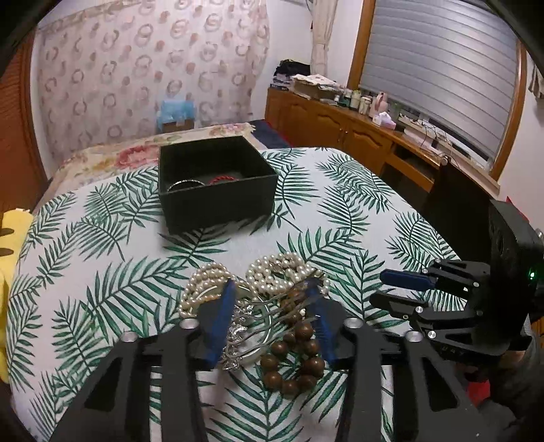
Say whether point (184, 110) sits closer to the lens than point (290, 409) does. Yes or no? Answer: No.
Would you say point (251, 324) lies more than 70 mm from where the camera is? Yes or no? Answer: Yes.
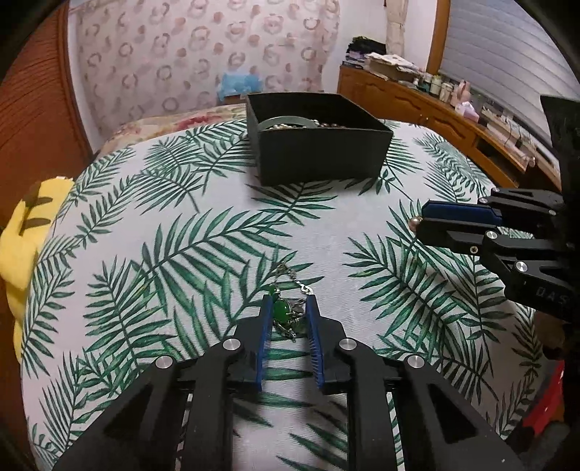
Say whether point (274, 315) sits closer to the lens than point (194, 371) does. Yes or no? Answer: No.
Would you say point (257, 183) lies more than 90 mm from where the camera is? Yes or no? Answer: Yes.
